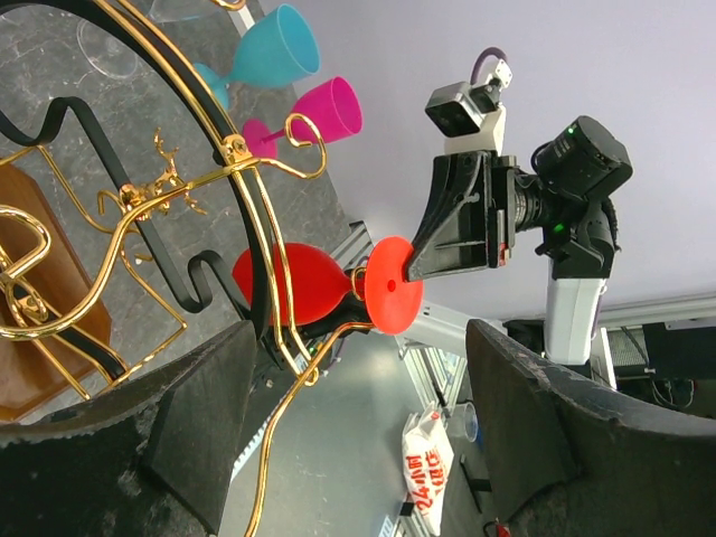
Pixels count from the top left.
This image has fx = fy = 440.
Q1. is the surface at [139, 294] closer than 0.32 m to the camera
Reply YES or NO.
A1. NO.

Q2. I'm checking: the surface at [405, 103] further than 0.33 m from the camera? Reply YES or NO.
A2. YES.

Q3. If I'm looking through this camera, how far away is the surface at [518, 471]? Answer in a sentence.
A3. The camera's distance to the surface at [518, 471] comes out to 0.096 m.

